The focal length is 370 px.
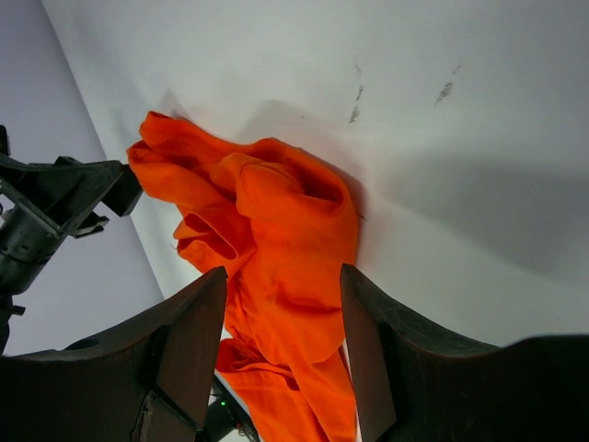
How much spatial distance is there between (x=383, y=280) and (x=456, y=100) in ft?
0.34

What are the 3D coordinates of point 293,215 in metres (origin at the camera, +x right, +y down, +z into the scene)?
(-0.002, -0.004, 0.182)

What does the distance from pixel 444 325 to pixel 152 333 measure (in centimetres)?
14.3

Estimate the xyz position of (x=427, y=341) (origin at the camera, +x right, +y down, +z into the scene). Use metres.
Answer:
(0.026, 0.023, 0.071)

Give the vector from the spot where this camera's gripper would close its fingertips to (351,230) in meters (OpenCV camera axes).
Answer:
(0.033, -0.016, 0.035)

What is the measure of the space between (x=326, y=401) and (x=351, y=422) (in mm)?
26

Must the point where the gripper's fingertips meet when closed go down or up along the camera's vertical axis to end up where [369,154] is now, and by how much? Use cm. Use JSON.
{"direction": "up", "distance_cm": 5.2}

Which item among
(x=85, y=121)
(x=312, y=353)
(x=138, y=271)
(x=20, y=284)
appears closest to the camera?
(x=312, y=353)

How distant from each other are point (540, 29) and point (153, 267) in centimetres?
79.6

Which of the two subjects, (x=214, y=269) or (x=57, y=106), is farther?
(x=57, y=106)

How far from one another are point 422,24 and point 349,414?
26.9cm

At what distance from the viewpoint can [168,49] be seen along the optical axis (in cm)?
29.7

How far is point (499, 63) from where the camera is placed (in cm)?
11.2

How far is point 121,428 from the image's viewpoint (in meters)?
0.06

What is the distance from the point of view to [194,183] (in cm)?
27.6

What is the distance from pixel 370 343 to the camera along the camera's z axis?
8.5 centimetres

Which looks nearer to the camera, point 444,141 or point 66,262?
point 444,141

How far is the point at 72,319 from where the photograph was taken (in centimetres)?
73.6

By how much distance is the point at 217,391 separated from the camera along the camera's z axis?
2.261ft

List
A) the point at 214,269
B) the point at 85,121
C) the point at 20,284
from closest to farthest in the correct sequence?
the point at 214,269 → the point at 20,284 → the point at 85,121

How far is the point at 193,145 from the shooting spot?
0.31 metres

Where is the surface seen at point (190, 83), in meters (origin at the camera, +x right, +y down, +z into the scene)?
(-0.085, -0.112, 0.290)

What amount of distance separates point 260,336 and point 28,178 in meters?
0.26

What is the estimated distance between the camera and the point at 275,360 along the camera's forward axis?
343 mm

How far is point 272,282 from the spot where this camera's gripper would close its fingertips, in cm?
11.5

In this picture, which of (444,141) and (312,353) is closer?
(444,141)

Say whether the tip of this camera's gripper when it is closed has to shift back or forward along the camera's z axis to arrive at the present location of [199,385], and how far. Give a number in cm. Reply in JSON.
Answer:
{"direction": "back", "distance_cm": 4.8}
